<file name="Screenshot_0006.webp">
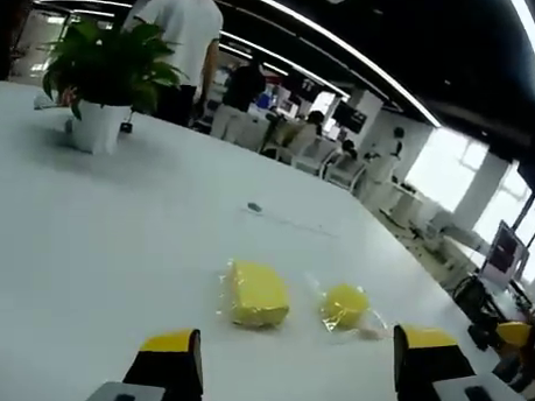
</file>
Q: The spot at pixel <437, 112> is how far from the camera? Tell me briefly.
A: 4176 millimeters or so.
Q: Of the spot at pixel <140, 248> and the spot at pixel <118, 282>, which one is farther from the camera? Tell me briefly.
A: The spot at pixel <140, 248> is the more distant one.
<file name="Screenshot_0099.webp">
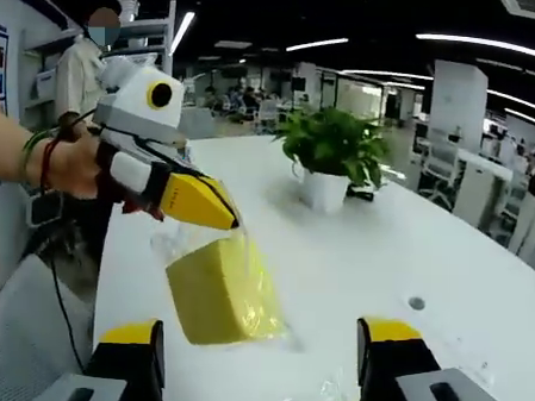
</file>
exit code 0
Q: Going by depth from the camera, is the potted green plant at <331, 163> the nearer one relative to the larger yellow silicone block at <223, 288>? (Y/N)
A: N
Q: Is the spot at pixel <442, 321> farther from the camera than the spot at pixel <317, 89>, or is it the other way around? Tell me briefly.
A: The spot at pixel <317, 89> is more distant.
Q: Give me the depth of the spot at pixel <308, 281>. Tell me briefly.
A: The depth is 496 millimeters.
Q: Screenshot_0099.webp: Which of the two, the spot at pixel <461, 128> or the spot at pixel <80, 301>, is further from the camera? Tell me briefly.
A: The farther one is the spot at pixel <461, 128>.
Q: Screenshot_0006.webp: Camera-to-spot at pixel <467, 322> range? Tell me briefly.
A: Maybe 533 millimeters.
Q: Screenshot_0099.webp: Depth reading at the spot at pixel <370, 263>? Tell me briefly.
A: Close to 554 millimeters.
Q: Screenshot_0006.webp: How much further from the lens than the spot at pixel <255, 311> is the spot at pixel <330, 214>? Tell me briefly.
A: 567 millimeters more distance.
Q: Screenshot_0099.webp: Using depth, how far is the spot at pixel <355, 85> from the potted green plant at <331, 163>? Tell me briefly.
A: Estimated: 5600 millimeters.
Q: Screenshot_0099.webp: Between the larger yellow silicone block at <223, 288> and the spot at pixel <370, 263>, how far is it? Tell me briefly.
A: Best guess: 499 millimeters.
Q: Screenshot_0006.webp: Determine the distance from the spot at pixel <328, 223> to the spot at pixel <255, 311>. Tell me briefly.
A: About 532 millimeters apart.
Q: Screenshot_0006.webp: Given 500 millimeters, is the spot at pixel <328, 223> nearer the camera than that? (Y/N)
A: N
